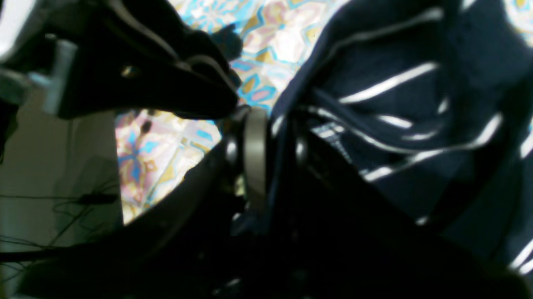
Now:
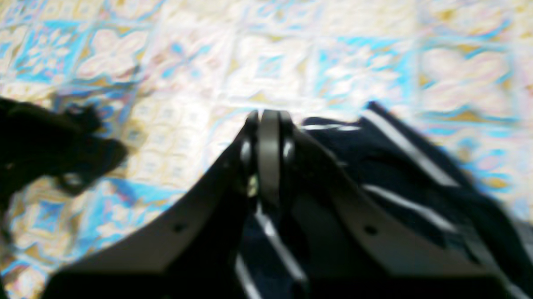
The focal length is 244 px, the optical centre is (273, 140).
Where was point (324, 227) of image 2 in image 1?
on the gripper
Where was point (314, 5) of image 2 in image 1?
out of view
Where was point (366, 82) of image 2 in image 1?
out of view
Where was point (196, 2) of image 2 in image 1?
out of view
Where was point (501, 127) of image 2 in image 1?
out of view
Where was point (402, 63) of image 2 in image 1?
out of view
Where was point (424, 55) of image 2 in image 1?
out of view
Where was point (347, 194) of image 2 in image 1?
on the gripper
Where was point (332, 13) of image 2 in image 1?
out of view
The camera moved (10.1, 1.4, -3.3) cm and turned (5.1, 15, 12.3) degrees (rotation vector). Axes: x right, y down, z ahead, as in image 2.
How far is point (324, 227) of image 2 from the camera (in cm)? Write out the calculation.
Same point in image 1: it moves with the camera, so can't triangulate
Depth by eye ≈ 7.2 cm
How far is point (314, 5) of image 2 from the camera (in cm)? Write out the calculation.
Same point in image 1: out of view, so can't triangulate
Depth by eye ≈ 25.2 cm
